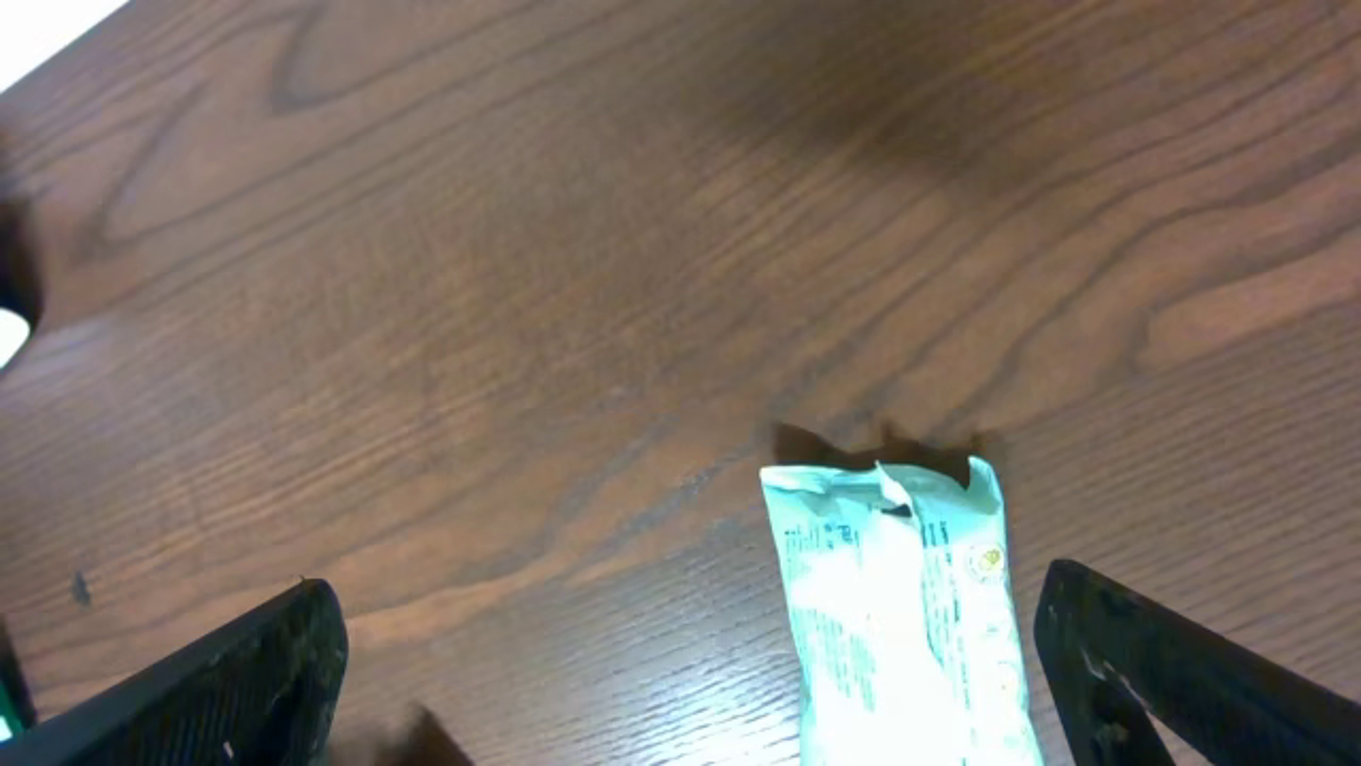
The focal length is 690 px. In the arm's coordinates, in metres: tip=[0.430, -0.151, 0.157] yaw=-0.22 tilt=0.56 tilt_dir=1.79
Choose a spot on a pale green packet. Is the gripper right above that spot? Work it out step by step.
Pale green packet: pixel (889, 539)
Spot straight below the gripper: (785, 511)
Error right in the picture ~ 0.033 m
Error up in the picture ~ -0.007 m
Picture right, in the arm's axes = (cos(yaw), sin(yaw)) = (cos(-0.22), sin(-0.22)) = (0.976, -0.218)
Picture up, in the arm's axes = (-sin(yaw), cos(yaw)) = (0.218, 0.976)
Move = error right * picture right + error up * picture up = 0.033 * (0.976, -0.218) + (-0.007) * (0.218, 0.976) = (0.031, -0.014) m
Target = tip + move = (0.430, -0.151) + (0.031, -0.014) = (0.461, -0.165) m
Length of the move = sqrt(0.031**2 + (-0.014)**2) = 0.034 m
Lined up (within 0.02 m)? 0.034 >= 0.02, so no
